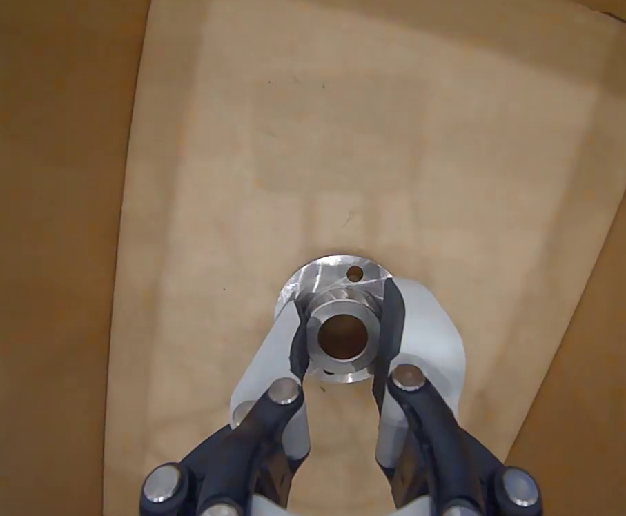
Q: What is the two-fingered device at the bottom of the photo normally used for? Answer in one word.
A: Gripping
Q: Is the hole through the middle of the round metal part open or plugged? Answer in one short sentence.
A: The hole through the middle is open.
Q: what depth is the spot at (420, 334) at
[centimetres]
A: 9.5cm
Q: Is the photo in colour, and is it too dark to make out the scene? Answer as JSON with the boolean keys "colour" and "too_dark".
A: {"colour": true, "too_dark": false}
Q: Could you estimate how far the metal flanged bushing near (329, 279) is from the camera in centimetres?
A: 12.7cm
